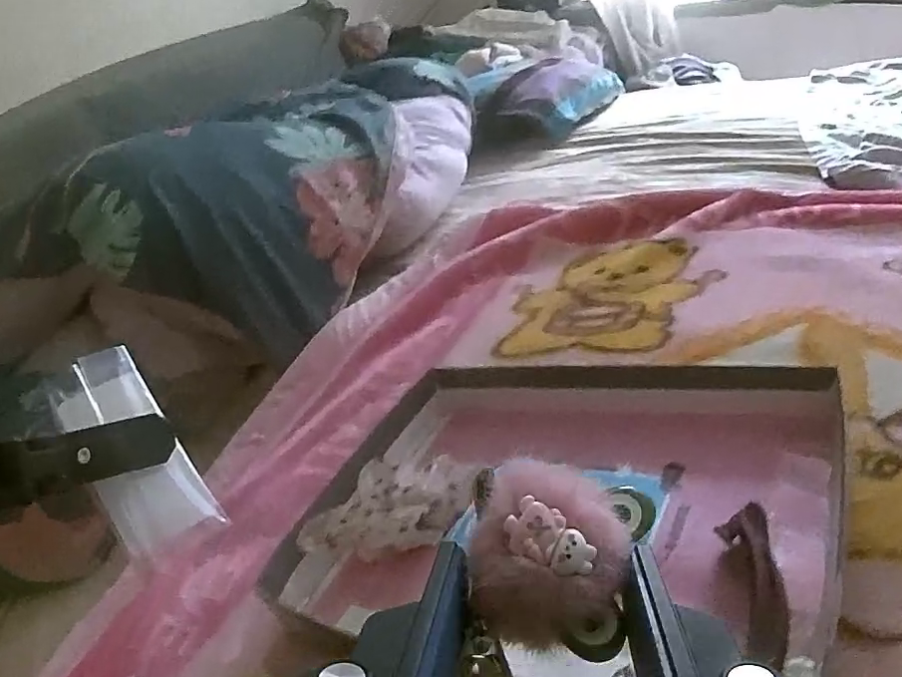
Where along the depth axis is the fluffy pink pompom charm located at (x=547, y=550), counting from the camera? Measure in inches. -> 4.2 inches
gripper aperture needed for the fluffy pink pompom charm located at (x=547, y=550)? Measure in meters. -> 0.030 meters
